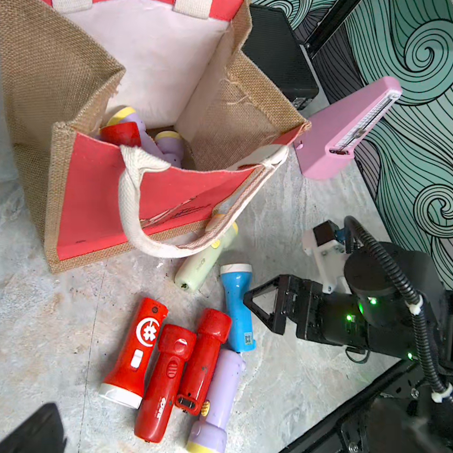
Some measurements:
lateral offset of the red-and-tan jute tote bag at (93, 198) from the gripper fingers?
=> left: 0.11 m
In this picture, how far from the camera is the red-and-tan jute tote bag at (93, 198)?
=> 0.28 m
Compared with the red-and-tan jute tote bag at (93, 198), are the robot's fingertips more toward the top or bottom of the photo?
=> bottom
